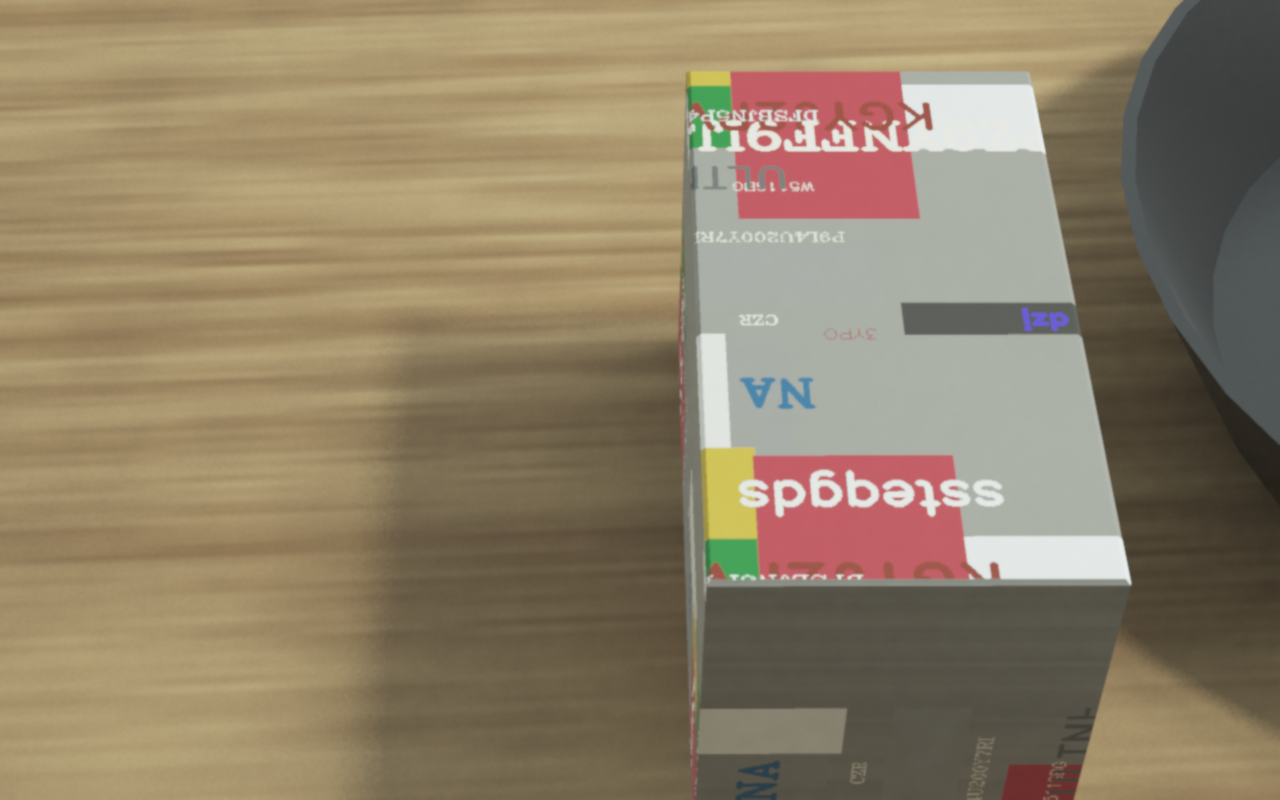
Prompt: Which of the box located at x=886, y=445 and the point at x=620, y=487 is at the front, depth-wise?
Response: That would be the box located at x=886, y=445.

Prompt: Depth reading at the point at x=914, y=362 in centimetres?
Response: That's 39.9 cm.

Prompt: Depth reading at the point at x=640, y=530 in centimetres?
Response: Estimated at 47.2 cm.

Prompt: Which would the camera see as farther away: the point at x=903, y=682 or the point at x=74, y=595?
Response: The point at x=74, y=595 is further away.

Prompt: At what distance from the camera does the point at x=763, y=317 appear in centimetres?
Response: It's 40.6 cm away.

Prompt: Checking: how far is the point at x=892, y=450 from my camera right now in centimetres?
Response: I'd estimate 38.5 cm.

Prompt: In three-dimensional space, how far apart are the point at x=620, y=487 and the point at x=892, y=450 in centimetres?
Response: ~10.6 cm

